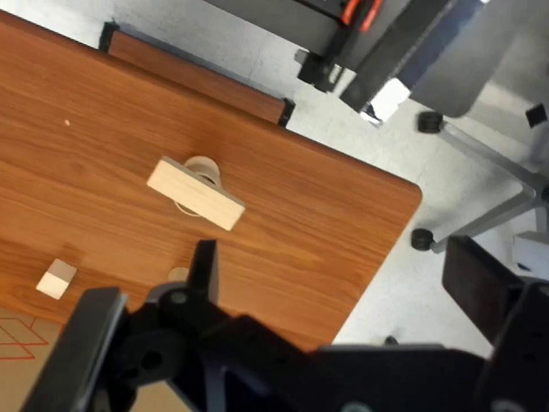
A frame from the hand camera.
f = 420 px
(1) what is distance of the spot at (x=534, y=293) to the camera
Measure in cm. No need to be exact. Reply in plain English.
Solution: I'd say 12 cm.
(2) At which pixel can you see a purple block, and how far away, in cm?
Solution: I can't spot any purple block.
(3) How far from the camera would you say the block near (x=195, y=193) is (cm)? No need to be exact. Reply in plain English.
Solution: About 38 cm.
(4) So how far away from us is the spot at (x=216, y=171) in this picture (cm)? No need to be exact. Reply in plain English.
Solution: I'd say 44 cm.
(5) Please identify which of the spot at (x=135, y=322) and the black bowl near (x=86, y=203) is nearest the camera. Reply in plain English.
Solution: I don't see the black bowl anywhere in the frame.
